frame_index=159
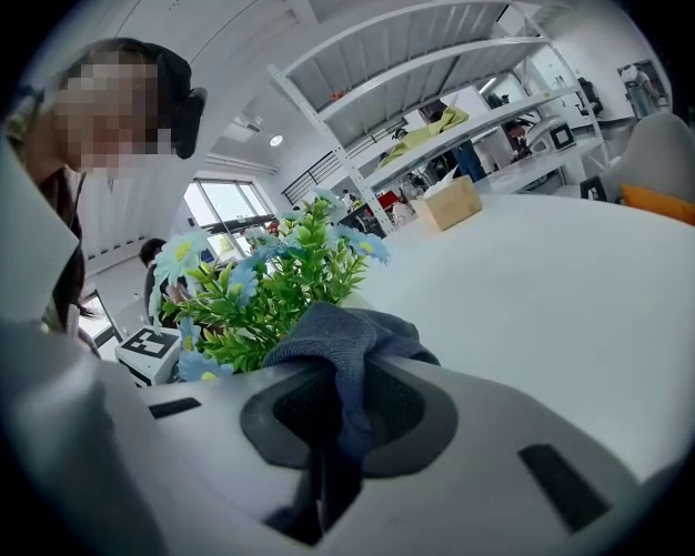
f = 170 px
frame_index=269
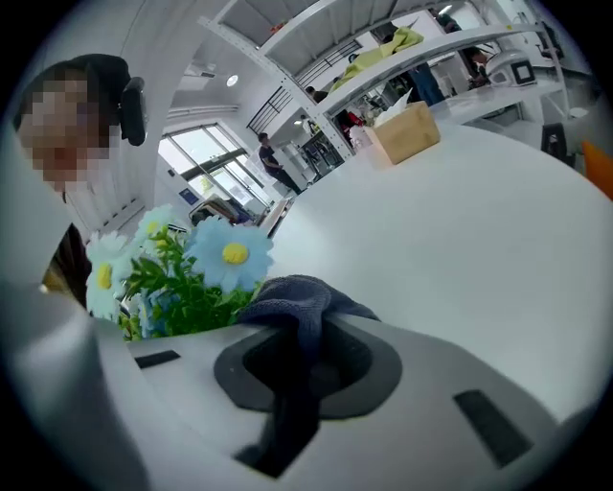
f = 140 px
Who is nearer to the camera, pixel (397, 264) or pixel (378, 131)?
Pixel (397, 264).
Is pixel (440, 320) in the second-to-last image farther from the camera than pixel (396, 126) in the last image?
No.
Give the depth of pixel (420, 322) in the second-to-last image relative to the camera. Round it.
Approximately 6 inches.
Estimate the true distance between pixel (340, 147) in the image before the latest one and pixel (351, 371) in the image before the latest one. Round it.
Approximately 35 inches.
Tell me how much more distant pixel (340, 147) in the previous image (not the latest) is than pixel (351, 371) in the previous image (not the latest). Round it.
Approximately 23 inches.
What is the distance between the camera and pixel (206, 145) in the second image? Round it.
Approximately 146 inches.
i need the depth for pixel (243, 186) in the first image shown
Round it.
Approximately 197 inches.
